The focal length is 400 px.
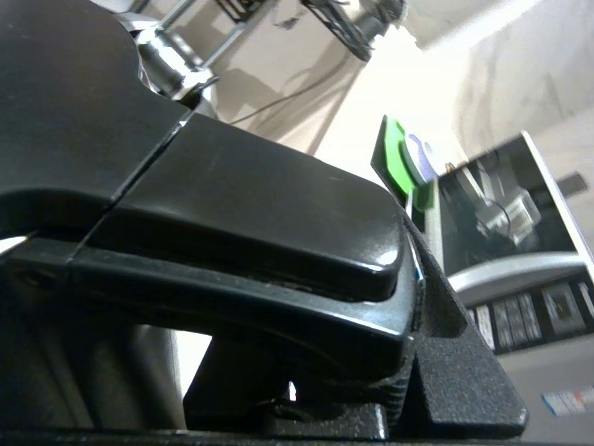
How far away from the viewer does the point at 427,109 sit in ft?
4.764

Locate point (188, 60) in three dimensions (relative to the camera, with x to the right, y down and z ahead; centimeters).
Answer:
(-30.9, -46.2, 115.3)

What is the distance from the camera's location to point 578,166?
1.133 metres

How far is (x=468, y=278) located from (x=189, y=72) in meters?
0.928

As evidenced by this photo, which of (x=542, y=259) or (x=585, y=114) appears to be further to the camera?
(x=585, y=114)

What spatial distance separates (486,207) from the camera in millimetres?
652

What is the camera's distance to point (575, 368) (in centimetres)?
43.0

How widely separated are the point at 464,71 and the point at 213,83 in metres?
0.894

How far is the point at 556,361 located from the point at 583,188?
83.1 cm

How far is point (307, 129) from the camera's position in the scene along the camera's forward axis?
3.828 feet

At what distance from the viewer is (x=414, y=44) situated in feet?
5.908

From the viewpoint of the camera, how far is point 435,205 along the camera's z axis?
2.513ft

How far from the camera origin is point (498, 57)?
1294mm

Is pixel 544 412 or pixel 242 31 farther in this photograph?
pixel 242 31

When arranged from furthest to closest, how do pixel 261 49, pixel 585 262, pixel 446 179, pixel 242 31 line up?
pixel 261 49 > pixel 242 31 > pixel 446 179 > pixel 585 262

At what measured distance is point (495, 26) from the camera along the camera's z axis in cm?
128.9

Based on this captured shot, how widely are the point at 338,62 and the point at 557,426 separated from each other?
4.078 ft

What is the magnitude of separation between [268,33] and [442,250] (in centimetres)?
110.0

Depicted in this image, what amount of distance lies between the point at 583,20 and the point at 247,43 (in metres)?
1.079

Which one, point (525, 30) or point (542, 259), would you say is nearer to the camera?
point (542, 259)

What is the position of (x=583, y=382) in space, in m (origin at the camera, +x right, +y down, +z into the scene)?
(0.322, 0.179, 0.441)

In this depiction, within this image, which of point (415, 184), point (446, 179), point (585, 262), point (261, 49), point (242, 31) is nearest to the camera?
point (585, 262)

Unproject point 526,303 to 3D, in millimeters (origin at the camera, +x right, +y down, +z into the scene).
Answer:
(276, 97, 476)
